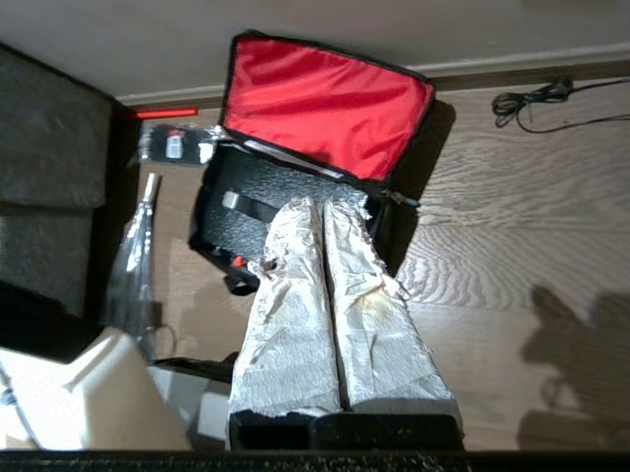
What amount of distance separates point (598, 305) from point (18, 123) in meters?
0.972

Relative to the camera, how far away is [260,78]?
668mm

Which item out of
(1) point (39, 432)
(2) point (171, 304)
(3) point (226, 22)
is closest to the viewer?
(1) point (39, 432)

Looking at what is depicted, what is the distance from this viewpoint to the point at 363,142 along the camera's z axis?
64.7cm

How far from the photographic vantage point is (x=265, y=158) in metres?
0.694

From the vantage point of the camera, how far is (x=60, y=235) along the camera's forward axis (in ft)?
2.666

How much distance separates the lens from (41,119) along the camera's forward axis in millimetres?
730

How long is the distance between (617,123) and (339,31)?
43.3 cm

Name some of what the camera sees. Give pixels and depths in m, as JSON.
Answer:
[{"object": "case", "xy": [241, 210], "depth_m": 0.695}, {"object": "camouflage bag", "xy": [314, 176], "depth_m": 0.662}]

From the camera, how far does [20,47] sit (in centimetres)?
69.9

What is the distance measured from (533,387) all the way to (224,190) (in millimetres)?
578

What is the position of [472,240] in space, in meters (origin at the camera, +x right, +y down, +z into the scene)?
(0.255, 0.007, 0.714)

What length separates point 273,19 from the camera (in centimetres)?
58.1

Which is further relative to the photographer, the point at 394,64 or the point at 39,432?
the point at 394,64

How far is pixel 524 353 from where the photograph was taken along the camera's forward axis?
26.56 inches

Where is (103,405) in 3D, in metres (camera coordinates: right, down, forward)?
(-0.154, 0.123, 0.296)

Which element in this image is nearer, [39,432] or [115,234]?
[39,432]

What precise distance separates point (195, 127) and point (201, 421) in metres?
0.617
